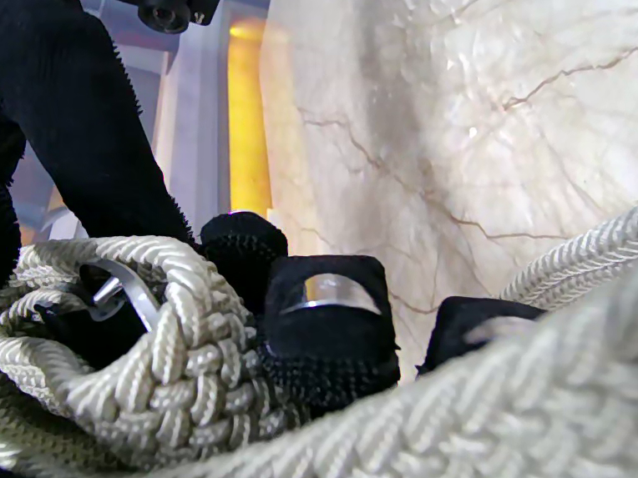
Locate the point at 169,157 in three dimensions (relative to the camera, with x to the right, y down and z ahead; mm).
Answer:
(-212, -116, 623)

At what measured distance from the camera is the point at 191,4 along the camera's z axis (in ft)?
0.528

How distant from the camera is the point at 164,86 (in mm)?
713

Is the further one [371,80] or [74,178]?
[371,80]

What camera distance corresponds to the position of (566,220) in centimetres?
19.3

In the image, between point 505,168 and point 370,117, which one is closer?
point 505,168

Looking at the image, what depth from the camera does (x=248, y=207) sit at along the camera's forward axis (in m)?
0.632

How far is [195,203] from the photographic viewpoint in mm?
593

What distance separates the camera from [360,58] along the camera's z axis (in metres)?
0.397

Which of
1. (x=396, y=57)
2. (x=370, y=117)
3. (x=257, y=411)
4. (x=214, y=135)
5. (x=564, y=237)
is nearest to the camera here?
(x=257, y=411)

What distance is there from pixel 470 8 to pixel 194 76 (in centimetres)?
59.3

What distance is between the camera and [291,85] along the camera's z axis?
60.7 cm

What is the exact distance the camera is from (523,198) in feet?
0.703

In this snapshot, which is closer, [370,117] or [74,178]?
[74,178]

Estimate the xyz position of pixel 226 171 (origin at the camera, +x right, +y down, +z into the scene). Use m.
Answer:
(-0.136, -0.098, 0.653)

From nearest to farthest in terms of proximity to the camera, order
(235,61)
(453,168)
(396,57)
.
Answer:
(453,168), (396,57), (235,61)

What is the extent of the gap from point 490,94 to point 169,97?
579 mm

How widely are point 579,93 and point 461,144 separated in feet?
0.229

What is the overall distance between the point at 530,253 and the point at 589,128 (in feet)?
0.169

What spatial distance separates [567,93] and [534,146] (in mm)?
23

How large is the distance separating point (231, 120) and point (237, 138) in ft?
0.134

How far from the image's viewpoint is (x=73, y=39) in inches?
3.73

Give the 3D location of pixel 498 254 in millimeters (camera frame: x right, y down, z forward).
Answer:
(79, 7, 225)
